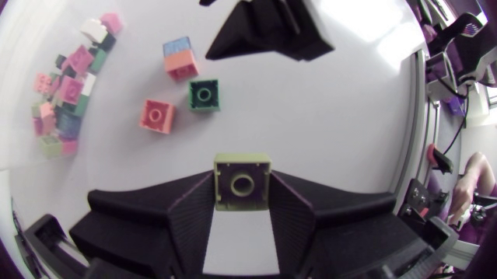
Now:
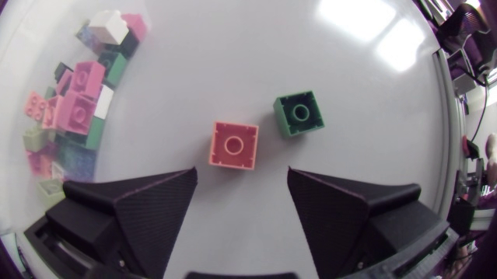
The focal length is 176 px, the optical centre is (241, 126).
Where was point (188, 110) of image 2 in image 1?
[138, 90]
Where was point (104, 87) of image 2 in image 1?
[89, 74]
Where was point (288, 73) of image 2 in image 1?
[211, 64]
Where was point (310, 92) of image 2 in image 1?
[216, 80]
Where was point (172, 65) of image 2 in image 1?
[134, 58]
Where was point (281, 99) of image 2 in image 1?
[192, 84]
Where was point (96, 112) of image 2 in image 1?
[83, 91]
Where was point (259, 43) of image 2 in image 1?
[195, 40]
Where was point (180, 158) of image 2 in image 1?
[130, 122]
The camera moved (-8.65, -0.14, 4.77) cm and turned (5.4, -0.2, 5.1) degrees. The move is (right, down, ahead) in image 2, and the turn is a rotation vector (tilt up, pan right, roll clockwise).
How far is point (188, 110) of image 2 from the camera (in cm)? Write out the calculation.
In image 1: (138, 90)
Lens distortion: too large to triangulate
Depth ≈ 15.0 cm
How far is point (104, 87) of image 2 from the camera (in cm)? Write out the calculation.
In image 1: (89, 74)
Lens distortion: too large to triangulate
Depth ≈ 13.1 cm
